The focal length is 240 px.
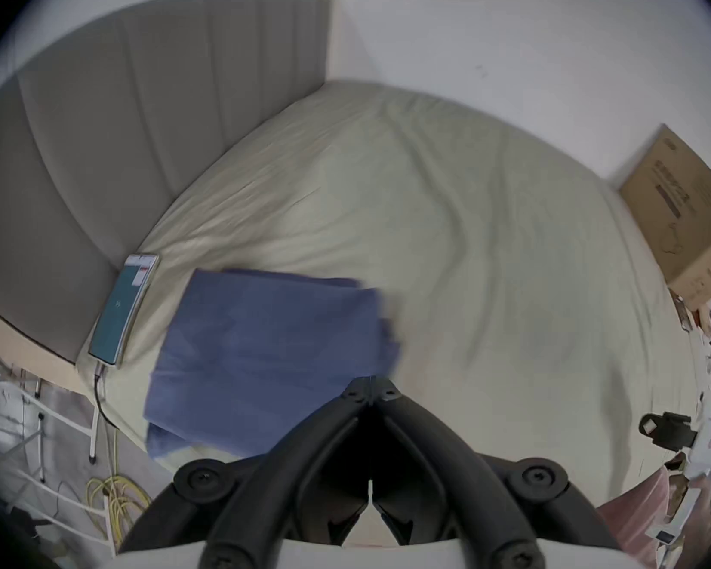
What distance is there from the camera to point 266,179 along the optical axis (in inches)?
14.97

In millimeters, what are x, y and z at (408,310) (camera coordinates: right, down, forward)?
(63, 31, 283)

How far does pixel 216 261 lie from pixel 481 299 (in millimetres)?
355

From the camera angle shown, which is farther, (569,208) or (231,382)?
(569,208)

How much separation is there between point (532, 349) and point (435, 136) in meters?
0.547

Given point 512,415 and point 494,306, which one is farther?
point 494,306

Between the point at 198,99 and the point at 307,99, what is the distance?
16.38 inches

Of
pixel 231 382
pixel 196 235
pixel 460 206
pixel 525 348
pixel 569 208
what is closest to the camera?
pixel 231 382

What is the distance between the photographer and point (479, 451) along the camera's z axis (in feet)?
0.661

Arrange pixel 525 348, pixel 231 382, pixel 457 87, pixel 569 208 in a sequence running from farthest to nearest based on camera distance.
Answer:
pixel 457 87
pixel 569 208
pixel 525 348
pixel 231 382

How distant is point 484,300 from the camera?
300 mm

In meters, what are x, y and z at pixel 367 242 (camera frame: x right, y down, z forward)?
(0.017, -0.057, 0.328)

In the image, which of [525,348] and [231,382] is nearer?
[231,382]

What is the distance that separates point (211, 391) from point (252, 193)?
0.300 meters

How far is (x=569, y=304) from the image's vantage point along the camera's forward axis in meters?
0.314

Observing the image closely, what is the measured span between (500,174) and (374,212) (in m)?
0.380

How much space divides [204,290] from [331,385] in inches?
6.83

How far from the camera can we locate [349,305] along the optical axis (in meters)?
0.247

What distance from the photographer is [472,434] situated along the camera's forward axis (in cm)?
21.2

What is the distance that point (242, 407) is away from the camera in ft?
0.629

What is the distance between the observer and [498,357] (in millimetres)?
261

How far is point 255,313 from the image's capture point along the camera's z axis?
0.777 ft

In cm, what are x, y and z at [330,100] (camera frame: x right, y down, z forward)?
(-8.5, -55.9, 60.6)
